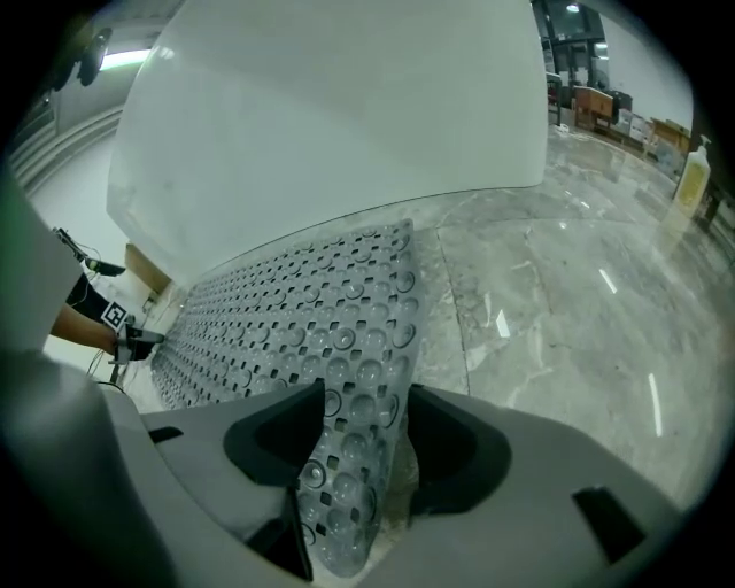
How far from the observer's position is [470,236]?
19.3 cm

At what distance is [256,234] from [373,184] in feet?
1.04

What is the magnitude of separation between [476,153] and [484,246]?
0.620 feet

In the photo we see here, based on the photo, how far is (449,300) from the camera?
154mm

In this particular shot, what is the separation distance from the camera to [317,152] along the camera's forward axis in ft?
0.81

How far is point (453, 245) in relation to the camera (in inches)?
7.59

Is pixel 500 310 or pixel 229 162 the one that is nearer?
pixel 500 310

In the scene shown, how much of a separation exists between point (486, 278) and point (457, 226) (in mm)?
93

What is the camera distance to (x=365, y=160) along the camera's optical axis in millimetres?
254

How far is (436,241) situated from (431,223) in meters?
0.04

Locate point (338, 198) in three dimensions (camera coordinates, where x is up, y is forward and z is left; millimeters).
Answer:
(189, 311, 58)

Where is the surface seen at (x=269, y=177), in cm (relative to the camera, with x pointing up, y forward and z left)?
(23.6, 28.4, 19.8)

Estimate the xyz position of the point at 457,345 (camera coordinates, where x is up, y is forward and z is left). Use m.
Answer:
(-0.040, 0.129, -0.072)

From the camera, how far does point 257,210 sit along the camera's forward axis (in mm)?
341

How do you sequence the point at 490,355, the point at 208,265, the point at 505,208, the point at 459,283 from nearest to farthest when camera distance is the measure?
the point at 490,355 → the point at 459,283 → the point at 505,208 → the point at 208,265

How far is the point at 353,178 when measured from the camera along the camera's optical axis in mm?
281

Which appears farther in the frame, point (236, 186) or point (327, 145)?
point (236, 186)

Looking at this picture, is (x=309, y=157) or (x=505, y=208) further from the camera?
(x=309, y=157)

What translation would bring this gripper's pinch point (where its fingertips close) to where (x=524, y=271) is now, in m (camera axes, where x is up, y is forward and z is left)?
(0.077, 0.035, -0.165)

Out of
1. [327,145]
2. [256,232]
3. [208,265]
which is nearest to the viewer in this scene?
[327,145]

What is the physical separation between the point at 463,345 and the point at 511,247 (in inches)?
5.25

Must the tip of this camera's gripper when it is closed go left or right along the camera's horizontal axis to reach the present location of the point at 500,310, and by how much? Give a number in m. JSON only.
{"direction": "right", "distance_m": 0.123}

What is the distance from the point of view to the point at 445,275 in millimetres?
171

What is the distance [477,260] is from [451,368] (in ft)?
0.39

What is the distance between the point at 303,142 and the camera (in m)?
0.23

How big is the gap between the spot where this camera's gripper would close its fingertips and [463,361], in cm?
8.2
